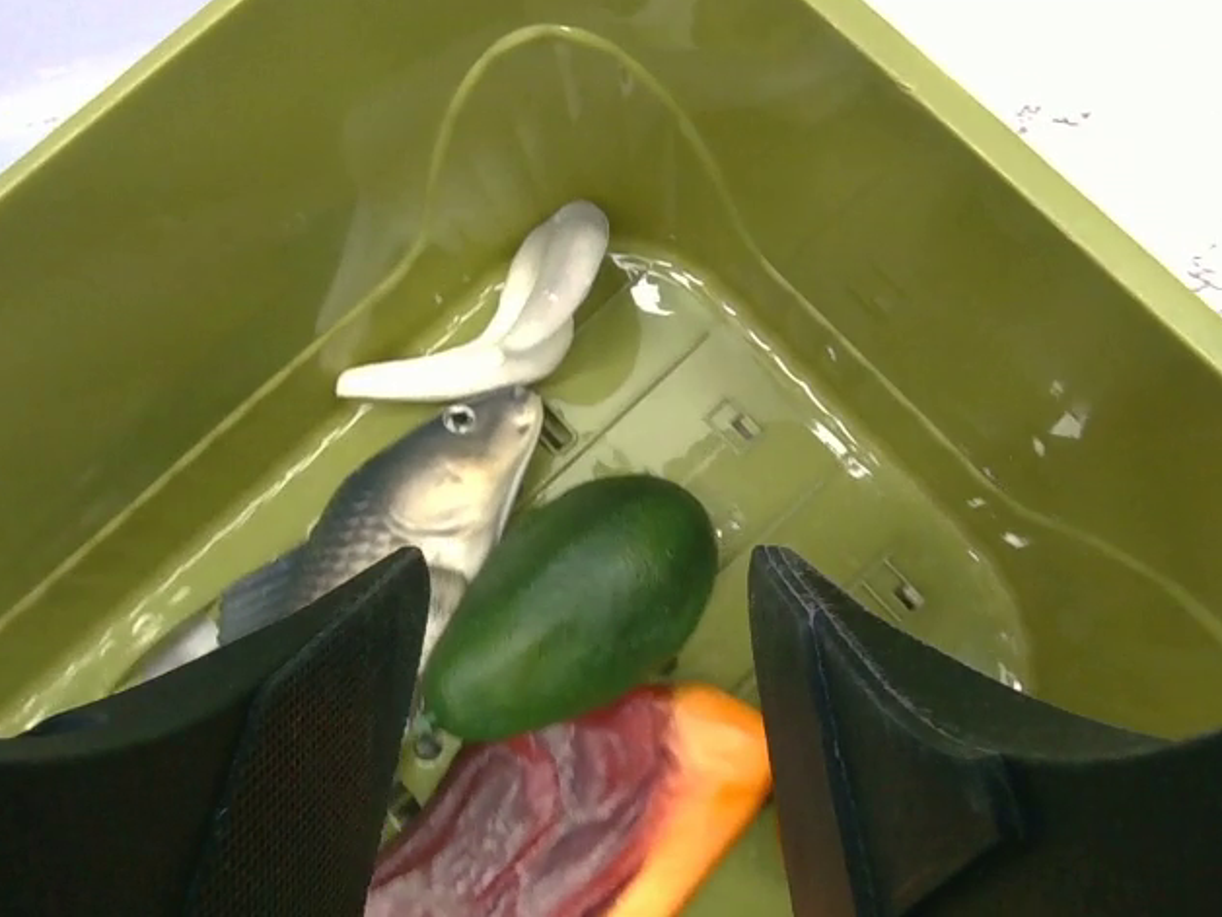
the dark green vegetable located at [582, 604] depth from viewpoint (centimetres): 22.4
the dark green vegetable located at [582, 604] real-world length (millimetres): 94
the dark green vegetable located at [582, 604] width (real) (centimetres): 5.6
